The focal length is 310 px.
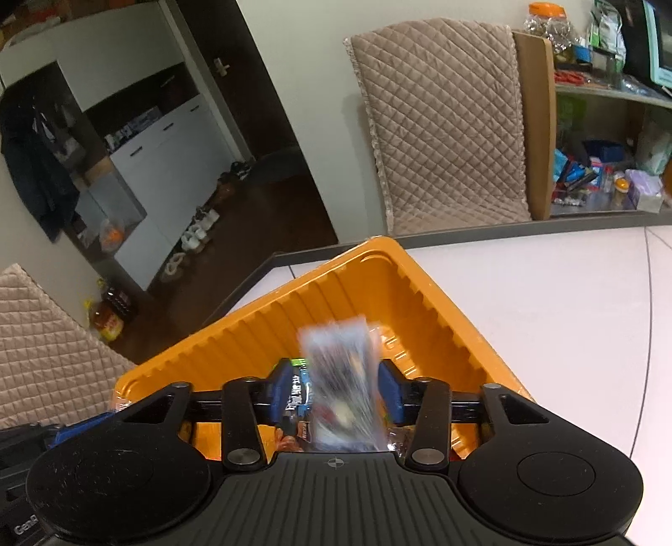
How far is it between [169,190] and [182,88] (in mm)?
1025

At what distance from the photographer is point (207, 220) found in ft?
6.98

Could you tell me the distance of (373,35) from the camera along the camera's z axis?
0.58 meters

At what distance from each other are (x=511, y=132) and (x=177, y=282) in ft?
6.41

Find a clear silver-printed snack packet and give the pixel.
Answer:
(340,378)

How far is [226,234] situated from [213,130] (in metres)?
1.13

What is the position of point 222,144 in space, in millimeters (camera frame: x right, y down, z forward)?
(-1018, -1309, 2482)

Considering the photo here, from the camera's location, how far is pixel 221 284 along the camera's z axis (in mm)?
1674

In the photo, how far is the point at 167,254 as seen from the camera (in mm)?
1933

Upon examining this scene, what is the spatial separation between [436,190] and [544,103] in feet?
1.37

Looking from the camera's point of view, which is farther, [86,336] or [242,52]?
[242,52]

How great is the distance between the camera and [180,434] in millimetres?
63

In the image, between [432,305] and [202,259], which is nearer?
[432,305]

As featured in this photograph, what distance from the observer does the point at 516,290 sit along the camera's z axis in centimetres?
24.2

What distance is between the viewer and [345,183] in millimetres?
1208

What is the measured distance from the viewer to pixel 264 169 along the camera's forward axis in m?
2.62

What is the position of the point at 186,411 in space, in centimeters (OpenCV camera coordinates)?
(-4.0, 3.3, 7.4)

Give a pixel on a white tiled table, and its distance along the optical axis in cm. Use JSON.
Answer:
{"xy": [546, 302], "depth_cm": 22.3}

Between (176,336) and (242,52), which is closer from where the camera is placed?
(176,336)
